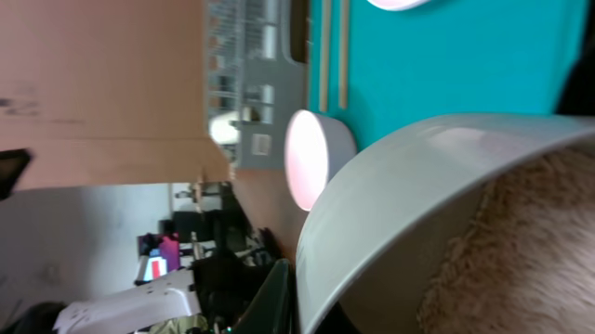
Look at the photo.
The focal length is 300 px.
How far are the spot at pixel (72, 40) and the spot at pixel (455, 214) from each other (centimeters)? 100.9
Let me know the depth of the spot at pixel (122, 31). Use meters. 0.828
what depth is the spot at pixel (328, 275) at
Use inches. 2.5
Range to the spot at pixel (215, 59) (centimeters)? 85.7
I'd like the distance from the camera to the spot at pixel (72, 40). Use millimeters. 795
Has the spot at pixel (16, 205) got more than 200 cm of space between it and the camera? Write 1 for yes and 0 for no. 1
